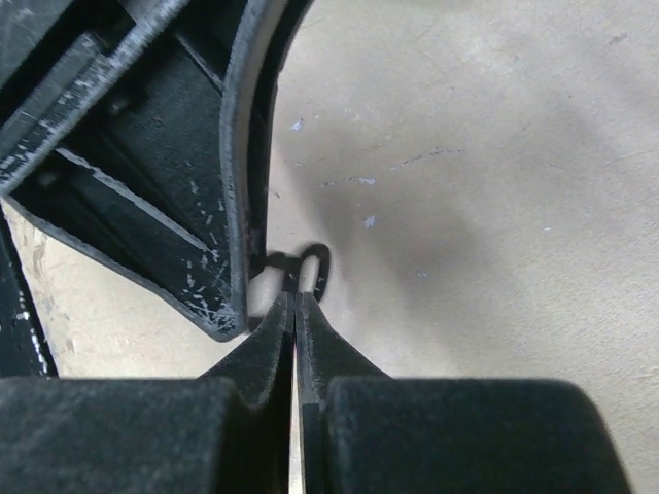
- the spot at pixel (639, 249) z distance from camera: 0.194 m
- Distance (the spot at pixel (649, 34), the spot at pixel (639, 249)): 0.095 m
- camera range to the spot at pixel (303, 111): 0.254 m
